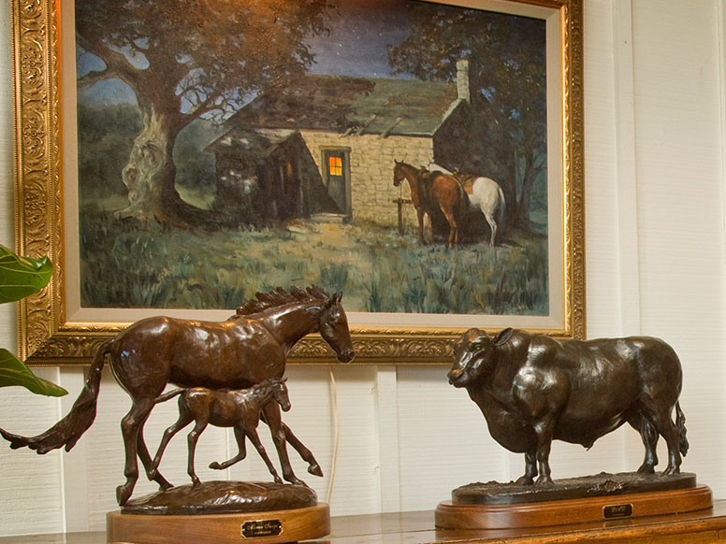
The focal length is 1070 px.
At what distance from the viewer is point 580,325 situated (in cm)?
319

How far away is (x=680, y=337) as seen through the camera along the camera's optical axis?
3389mm

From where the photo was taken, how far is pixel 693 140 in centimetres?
348

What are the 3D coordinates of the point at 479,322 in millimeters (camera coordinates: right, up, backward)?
(334, -143, -3060)

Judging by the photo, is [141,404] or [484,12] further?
[484,12]

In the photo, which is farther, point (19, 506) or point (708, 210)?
point (708, 210)

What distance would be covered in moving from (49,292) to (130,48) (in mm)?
655

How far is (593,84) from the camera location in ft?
11.0

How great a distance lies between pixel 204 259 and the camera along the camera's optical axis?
273cm

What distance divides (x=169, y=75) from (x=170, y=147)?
188 mm

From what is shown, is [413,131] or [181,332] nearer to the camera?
[181,332]

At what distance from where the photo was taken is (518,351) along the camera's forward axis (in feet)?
8.02

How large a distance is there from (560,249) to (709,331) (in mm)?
638

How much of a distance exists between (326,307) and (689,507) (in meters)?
1.00

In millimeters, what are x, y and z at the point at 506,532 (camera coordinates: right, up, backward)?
(301, -545, -2237)

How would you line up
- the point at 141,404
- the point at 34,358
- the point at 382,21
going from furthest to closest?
1. the point at 382,21
2. the point at 34,358
3. the point at 141,404

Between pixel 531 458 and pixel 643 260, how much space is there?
110 centimetres

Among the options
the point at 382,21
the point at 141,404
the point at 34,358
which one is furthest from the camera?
the point at 382,21

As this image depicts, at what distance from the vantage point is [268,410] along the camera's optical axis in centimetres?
218

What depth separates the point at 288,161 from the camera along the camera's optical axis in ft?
9.34

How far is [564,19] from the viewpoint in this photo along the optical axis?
327 cm

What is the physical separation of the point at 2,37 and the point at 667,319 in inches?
83.5

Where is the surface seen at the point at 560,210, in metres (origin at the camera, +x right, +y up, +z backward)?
(0.60, 0.18, -3.22)
